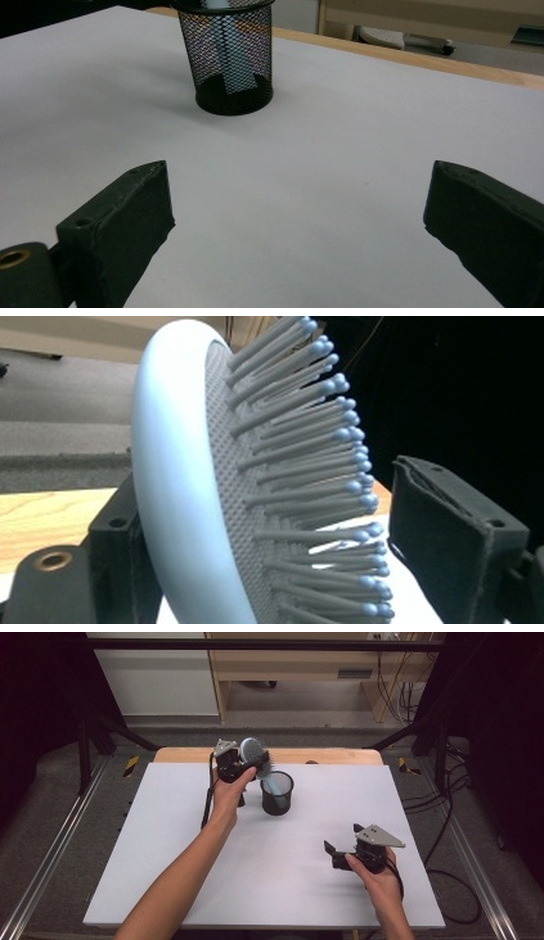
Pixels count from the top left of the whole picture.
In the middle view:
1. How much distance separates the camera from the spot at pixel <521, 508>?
113.0 centimeters, roughly.
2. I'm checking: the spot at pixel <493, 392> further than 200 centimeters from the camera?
no
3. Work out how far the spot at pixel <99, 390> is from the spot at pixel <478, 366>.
About 147.4 centimeters.
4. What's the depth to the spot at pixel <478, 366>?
Roughly 121.6 centimeters from the viewpoint.
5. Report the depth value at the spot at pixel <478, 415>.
Depth: 122.2 centimeters.
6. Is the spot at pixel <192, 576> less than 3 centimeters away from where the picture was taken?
no
